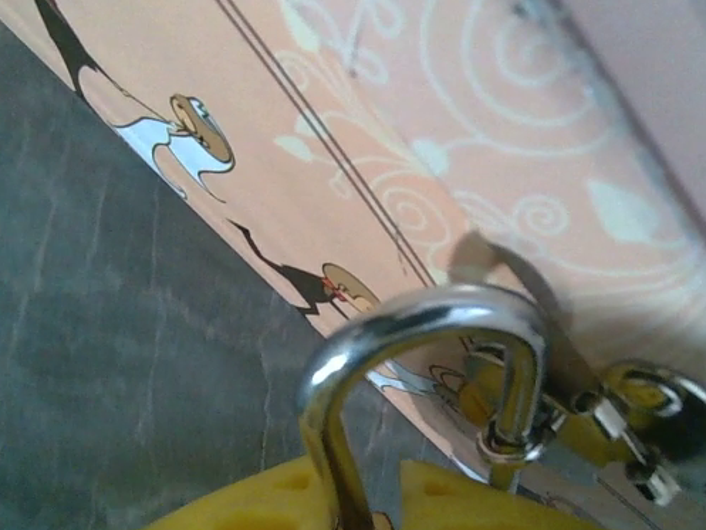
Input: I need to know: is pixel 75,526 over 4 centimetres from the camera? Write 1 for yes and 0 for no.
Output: 1
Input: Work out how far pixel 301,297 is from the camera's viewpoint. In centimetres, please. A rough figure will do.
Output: 11 centimetres
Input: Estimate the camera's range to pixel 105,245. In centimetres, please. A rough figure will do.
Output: 10 centimetres
